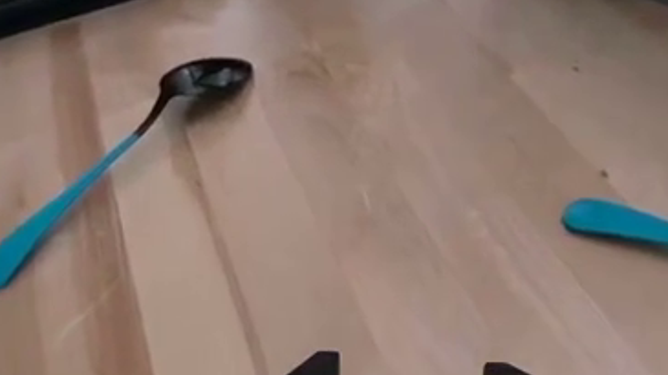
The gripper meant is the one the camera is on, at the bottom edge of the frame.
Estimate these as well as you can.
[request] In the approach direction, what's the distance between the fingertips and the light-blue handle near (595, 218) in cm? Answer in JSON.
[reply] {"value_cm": 17.2}
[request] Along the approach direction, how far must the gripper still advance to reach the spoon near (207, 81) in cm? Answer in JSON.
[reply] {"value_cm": 27.3}
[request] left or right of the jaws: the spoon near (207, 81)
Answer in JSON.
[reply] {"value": "left"}
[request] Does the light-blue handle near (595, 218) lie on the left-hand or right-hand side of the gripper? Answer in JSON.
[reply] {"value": "right"}
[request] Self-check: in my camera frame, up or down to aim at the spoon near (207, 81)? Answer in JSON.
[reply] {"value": "up"}
